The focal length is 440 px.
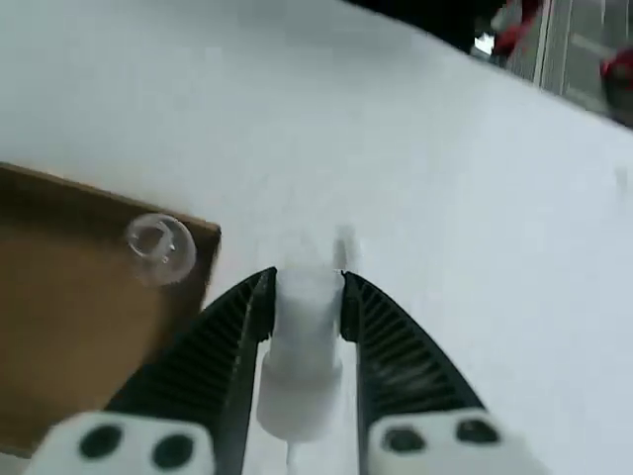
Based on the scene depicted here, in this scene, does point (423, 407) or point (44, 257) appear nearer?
point (423, 407)

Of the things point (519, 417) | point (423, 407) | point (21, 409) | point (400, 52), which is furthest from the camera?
point (400, 52)

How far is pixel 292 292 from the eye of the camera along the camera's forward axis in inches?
5.31

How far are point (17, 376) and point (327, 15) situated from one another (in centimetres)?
39.0

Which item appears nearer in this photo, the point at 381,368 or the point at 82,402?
the point at 381,368

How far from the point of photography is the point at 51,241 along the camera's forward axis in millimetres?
318

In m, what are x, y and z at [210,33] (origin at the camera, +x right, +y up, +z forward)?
(-0.102, 0.181, 0.395)

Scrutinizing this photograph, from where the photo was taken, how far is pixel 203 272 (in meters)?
0.331

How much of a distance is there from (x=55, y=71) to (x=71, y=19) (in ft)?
0.171

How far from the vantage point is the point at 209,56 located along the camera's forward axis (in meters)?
0.389

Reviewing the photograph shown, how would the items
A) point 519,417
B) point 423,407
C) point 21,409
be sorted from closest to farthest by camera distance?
point 423,407, point 21,409, point 519,417

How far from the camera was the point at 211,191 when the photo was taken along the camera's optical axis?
355mm

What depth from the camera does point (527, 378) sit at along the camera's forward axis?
1.192 feet

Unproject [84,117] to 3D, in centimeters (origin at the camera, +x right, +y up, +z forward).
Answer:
(-18.9, 9.5, 35.1)

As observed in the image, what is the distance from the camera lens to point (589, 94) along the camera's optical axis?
1.398 metres

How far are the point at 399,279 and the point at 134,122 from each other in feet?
0.816

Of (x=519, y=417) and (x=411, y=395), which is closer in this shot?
(x=411, y=395)

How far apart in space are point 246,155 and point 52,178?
14.0cm

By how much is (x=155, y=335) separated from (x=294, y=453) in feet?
0.418

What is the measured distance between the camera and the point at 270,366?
0.471 feet

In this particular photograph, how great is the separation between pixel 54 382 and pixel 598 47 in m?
1.766

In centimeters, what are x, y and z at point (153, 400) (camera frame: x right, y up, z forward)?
(-3.3, -3.1, 8.5)

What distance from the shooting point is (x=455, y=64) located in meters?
0.449
